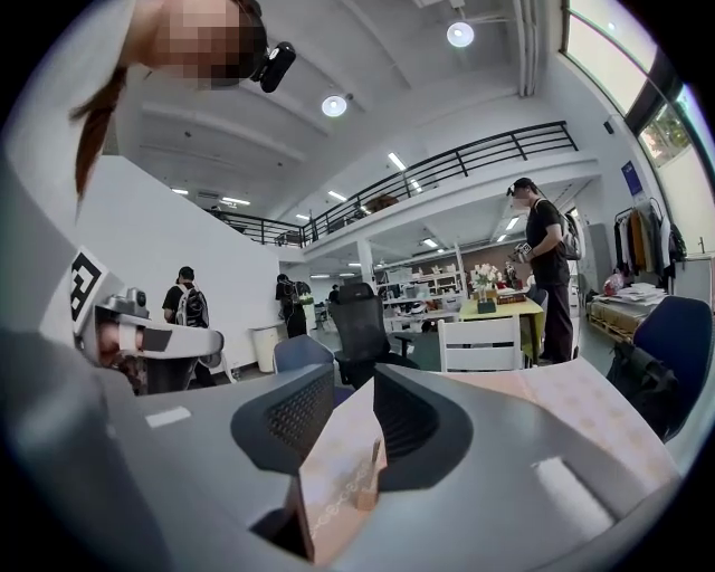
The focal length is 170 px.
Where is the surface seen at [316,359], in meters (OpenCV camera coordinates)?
(-0.271, 0.520, 1.065)

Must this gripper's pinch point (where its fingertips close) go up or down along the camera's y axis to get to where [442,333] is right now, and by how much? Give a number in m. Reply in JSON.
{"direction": "down", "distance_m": 0.190}

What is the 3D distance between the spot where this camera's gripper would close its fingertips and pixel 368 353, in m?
1.471

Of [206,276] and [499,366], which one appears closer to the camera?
[499,366]

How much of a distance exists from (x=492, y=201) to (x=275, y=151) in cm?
625.6

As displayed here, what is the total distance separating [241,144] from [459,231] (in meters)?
7.280

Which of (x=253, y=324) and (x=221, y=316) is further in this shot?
(x=253, y=324)

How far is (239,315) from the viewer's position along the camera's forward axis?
2359 mm

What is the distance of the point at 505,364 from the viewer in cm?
53.8

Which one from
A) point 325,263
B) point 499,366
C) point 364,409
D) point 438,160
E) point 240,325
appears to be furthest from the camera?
point 325,263

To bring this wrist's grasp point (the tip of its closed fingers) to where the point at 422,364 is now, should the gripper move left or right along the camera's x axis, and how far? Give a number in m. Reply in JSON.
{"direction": "right", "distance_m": 0.917}

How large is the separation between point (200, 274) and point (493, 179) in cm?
505.2

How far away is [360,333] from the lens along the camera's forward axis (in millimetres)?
1474

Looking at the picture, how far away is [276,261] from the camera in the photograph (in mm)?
3312

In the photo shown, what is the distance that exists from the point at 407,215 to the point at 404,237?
1541 mm

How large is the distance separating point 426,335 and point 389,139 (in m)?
5.256

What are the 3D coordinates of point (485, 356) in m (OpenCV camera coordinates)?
(0.567, 0.330, 0.602)

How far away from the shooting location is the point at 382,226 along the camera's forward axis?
3699mm

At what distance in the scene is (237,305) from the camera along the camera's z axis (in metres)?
2.363

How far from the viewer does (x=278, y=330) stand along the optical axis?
2842mm

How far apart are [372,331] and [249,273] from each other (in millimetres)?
2444

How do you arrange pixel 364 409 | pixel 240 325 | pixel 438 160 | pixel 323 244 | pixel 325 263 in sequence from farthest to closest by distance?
pixel 325 263, pixel 323 244, pixel 438 160, pixel 240 325, pixel 364 409

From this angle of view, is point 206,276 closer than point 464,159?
Yes

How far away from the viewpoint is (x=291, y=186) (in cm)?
587.0

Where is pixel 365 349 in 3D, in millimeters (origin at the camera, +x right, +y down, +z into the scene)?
(81, 601, 1452)

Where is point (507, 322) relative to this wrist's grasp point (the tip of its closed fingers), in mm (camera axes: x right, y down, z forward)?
(630, 112, 442)

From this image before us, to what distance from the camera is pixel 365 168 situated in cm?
520.2
